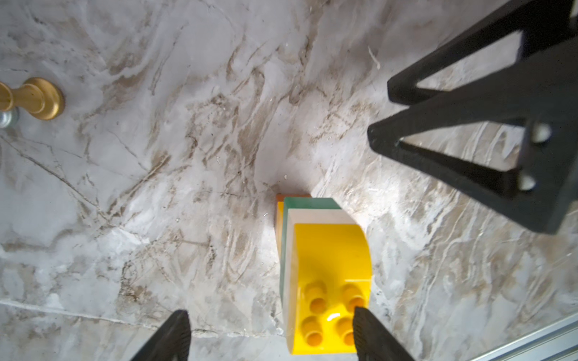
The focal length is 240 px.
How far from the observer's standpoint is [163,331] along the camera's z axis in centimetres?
7.8

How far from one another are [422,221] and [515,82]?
0.547ft

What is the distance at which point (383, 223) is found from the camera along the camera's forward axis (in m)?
0.229

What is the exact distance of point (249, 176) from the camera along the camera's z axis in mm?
209

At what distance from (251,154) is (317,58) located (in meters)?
0.088

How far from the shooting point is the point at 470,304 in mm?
257

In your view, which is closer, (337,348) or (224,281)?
(337,348)

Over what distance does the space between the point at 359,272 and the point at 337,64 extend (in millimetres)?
150

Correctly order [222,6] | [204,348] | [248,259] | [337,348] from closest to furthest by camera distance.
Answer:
[337,348], [222,6], [248,259], [204,348]

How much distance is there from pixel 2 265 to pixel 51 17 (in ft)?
0.708

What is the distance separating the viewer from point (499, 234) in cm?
24.0

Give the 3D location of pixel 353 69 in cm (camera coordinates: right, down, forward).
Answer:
(5.0, -8.1, 19.6)

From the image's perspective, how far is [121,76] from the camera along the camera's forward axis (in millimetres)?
182

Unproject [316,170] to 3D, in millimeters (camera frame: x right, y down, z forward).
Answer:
(23, -7, 212)

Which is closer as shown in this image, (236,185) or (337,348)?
(337,348)

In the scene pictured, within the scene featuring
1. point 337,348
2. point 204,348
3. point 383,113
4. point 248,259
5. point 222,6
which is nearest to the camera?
point 337,348

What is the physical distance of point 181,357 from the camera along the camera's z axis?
0.082m

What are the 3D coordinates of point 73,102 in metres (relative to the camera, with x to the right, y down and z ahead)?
(-0.174, -0.059, 0.183)

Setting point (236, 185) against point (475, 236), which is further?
point (475, 236)

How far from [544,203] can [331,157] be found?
0.131 m

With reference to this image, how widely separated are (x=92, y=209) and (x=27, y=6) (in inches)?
5.91

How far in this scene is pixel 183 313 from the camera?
8.9 cm

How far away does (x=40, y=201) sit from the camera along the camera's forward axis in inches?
7.84
